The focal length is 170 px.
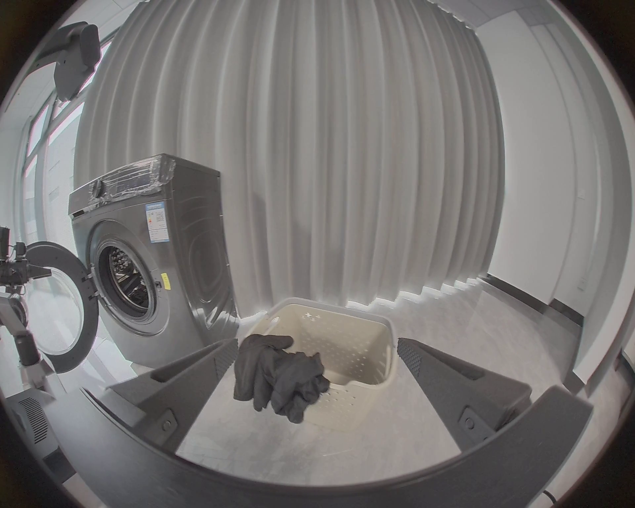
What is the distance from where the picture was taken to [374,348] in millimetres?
507

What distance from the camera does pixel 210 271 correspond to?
24.10 inches

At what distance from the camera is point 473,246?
1.150m

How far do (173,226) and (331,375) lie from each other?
0.782 m

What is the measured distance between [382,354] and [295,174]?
0.836 m

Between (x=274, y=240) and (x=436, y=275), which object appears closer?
(x=274, y=240)

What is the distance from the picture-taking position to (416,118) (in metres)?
0.736

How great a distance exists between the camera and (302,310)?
0.593m

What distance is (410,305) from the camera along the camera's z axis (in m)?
1.100

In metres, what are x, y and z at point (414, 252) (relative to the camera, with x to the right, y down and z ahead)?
(0.653, -0.012, 1.071)

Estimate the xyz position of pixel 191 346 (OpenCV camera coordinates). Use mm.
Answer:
(-456, 336, 490)

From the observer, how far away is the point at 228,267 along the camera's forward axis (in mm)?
820

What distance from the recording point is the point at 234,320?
0.824 m

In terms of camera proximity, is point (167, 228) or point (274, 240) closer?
point (167, 228)

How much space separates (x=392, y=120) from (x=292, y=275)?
105.1 centimetres

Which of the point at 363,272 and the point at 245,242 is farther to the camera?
the point at 363,272

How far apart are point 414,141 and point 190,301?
126.7cm
